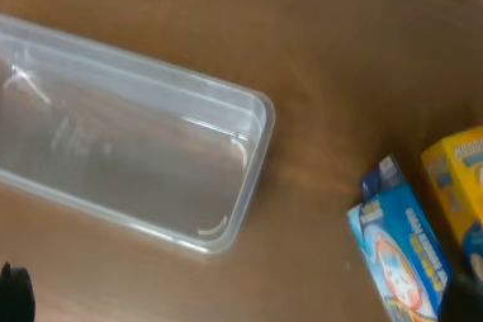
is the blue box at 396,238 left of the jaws no
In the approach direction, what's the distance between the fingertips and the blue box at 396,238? Approx. 173 mm.
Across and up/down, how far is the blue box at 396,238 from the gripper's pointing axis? 115 mm right and 107 mm down.
